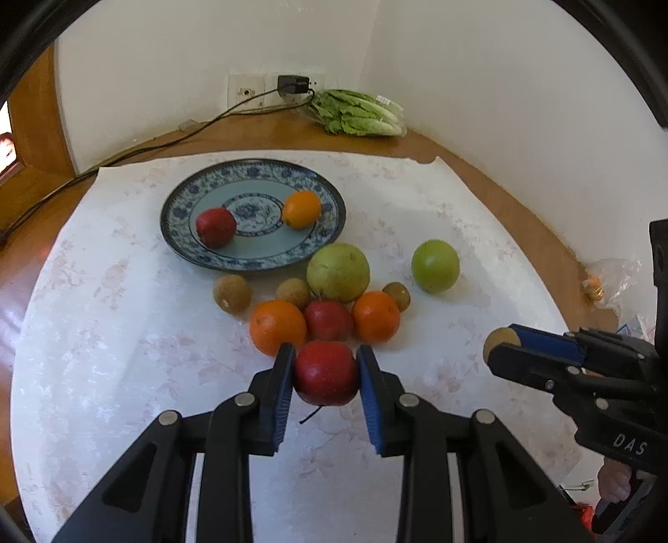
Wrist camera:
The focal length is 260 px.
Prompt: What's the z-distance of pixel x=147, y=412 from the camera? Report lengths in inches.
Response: about 4.7 inches

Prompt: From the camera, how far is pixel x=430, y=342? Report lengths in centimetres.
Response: about 18.8 centimetres

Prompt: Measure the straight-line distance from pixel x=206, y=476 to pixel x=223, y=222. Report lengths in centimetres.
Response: about 17.6 centimetres

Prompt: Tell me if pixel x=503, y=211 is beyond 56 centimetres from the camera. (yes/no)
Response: no

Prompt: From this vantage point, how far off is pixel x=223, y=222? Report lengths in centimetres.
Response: about 18.4 centimetres

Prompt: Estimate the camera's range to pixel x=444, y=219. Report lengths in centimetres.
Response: about 29.4 centimetres

